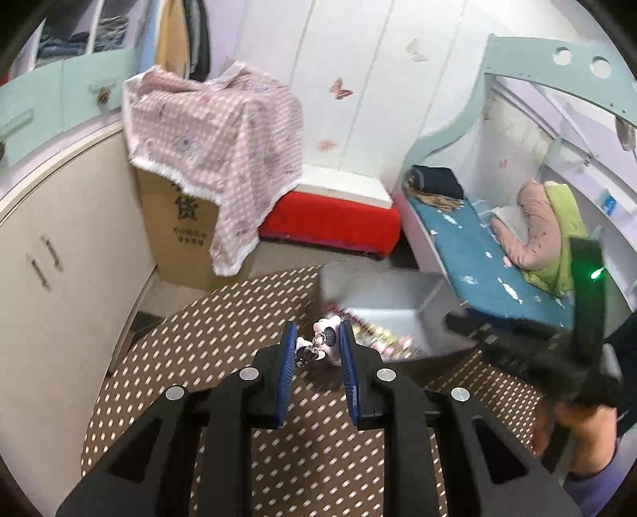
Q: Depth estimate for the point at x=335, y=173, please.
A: 1.395 m from the camera.
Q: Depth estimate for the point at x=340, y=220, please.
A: 1.288 m from the camera.
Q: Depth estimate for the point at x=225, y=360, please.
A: 0.202 m from the camera.
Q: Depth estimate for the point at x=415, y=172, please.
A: 1.257 m from the camera.
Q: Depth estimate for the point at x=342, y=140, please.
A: 1.325 m from the camera.
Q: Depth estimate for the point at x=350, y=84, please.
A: 1.078 m from the camera.
